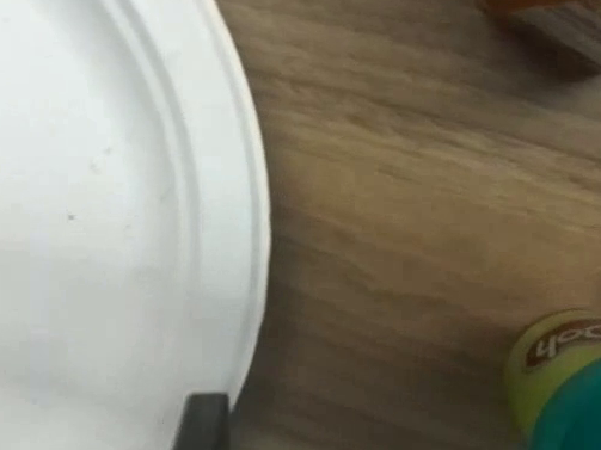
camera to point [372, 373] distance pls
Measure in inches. 9.2 in
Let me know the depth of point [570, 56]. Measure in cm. 22.0 cm
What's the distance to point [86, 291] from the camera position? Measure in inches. 8.9 in
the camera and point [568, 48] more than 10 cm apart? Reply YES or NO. YES
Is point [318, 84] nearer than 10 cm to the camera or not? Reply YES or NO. NO
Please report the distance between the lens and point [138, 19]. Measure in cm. 19.7 cm
